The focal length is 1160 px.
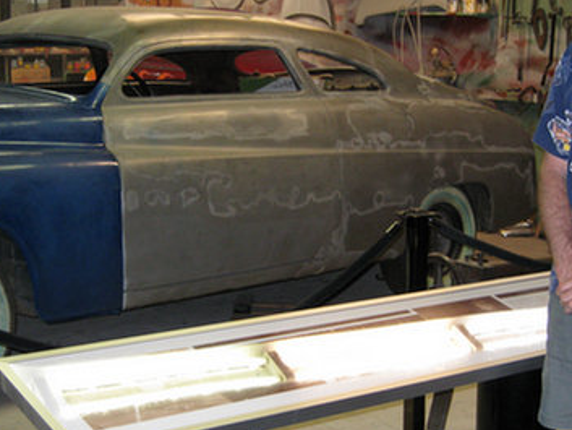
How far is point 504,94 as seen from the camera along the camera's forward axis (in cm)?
1043

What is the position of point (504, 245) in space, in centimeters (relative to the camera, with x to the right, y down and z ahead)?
(112, 16, 587)

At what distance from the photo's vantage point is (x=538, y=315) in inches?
140

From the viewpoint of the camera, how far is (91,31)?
6.18 metres

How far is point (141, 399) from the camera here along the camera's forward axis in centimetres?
270

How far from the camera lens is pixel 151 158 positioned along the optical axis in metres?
5.69

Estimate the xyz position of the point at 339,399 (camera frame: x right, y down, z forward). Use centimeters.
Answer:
(12, 43, 270)

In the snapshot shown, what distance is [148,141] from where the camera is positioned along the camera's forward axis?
575cm

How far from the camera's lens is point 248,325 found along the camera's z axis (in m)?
3.26

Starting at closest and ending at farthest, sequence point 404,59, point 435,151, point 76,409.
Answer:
point 76,409 < point 435,151 < point 404,59

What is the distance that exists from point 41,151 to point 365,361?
2.85 meters

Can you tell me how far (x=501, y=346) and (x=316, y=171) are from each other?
3157mm

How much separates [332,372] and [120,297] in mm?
2851

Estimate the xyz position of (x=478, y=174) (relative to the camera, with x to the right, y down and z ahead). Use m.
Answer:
(1.19, -0.25, 7.15)

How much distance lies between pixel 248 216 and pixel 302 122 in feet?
2.28

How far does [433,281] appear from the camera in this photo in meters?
6.36

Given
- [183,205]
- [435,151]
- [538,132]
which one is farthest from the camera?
[435,151]

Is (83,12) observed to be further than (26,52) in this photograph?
No

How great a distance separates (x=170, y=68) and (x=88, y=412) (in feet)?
20.0

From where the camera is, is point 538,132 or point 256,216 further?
point 256,216

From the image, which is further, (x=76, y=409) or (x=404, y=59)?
(x=404, y=59)

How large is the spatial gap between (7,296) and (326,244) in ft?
5.83

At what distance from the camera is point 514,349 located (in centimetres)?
320
